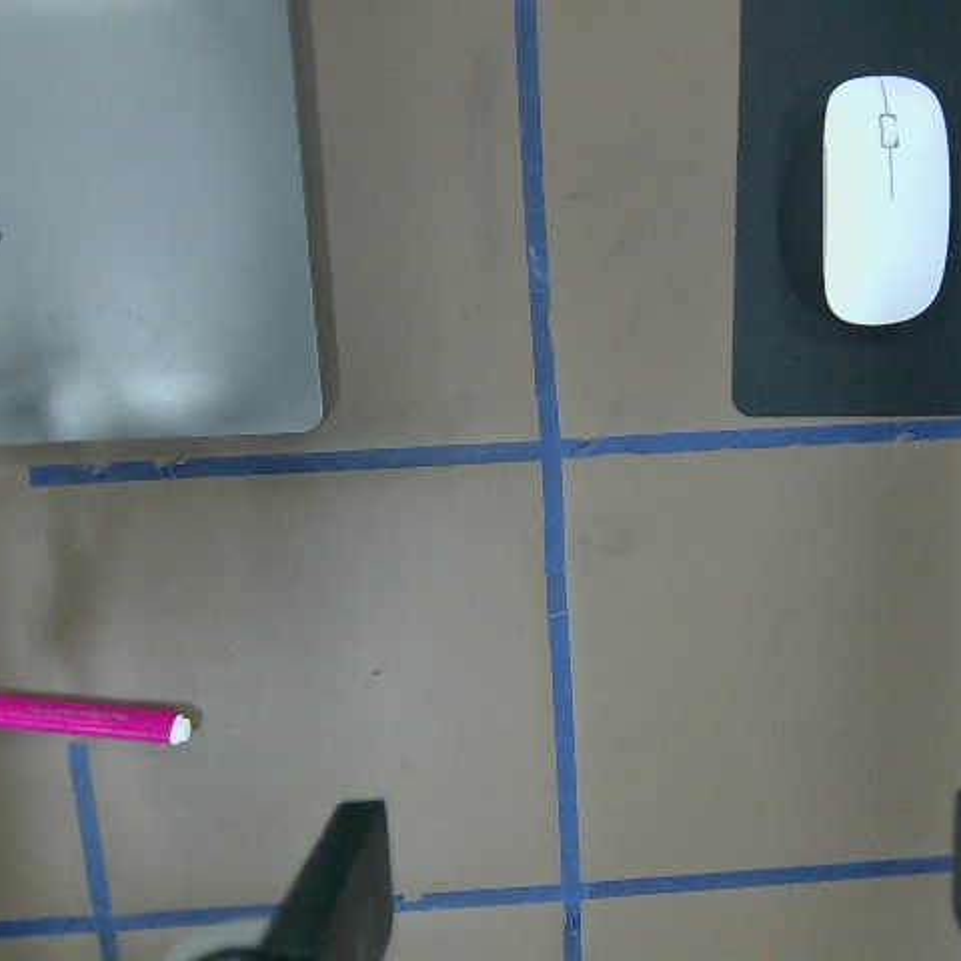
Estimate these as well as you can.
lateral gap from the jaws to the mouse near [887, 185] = Right 11.9 cm
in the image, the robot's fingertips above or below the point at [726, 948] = Above
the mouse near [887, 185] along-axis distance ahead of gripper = 28.2 cm
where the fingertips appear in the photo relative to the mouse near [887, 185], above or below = Below
